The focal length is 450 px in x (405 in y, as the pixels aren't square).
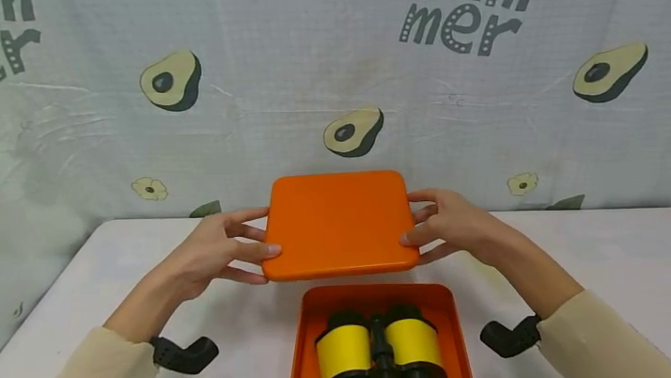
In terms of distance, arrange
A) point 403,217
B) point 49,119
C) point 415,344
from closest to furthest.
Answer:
point 415,344 < point 403,217 < point 49,119

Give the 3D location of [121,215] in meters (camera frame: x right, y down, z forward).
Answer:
(-0.351, 0.047, 0.768)

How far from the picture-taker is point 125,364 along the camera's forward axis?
0.409 metres

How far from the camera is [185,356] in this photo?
446 mm

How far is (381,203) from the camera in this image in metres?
0.584

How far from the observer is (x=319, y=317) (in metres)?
0.556

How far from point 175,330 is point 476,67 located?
1.761ft

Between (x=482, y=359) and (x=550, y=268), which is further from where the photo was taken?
(x=482, y=359)

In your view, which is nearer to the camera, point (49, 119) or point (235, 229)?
point (235, 229)

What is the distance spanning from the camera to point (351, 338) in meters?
0.515

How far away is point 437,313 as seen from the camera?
1.772 feet

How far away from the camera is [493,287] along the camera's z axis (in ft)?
2.011

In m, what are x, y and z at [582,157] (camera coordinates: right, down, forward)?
(0.391, -0.055, 0.690)

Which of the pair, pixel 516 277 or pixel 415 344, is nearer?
pixel 516 277

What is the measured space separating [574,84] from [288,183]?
16.91 inches

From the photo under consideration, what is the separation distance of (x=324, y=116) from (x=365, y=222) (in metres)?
0.203

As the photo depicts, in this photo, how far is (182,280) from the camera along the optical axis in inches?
18.02

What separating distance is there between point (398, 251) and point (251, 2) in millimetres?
388

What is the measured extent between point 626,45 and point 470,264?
1.290ft

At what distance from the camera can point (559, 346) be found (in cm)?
38.8

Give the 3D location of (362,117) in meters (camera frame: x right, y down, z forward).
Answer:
(0.039, -0.118, 0.659)

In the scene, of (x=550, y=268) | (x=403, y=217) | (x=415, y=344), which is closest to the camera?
(x=550, y=268)

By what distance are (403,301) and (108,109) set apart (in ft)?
1.631
